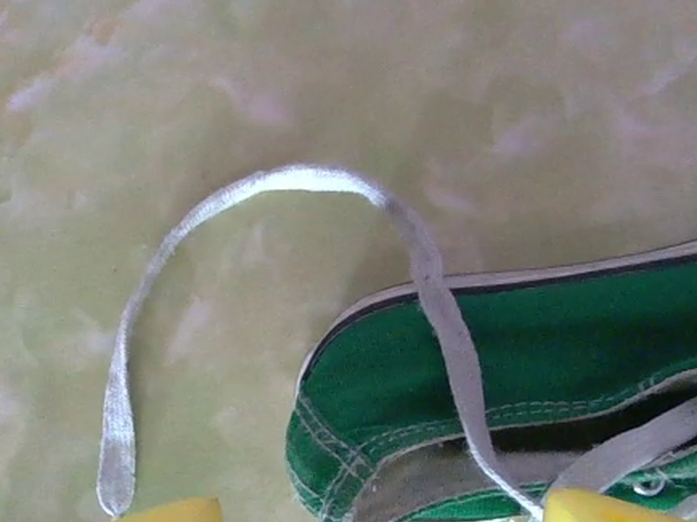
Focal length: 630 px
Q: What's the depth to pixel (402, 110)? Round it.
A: 0.19 m
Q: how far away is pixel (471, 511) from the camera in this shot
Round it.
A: 0.17 m
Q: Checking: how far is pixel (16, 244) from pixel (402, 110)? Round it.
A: 0.13 m
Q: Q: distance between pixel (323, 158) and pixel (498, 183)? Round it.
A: 0.05 m
